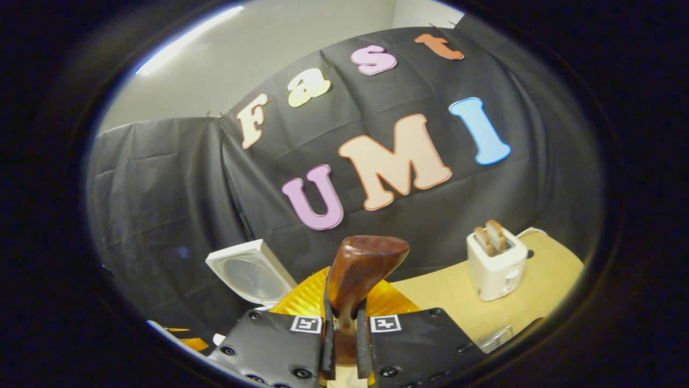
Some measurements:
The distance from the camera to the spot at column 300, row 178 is 698 mm.
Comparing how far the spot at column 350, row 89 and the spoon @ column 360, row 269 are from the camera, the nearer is the spoon @ column 360, row 269.
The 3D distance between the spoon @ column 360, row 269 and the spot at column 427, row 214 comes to 603 mm.
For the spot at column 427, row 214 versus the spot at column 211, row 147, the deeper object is the spot at column 211, row 147.
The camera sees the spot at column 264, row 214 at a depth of 798 mm.
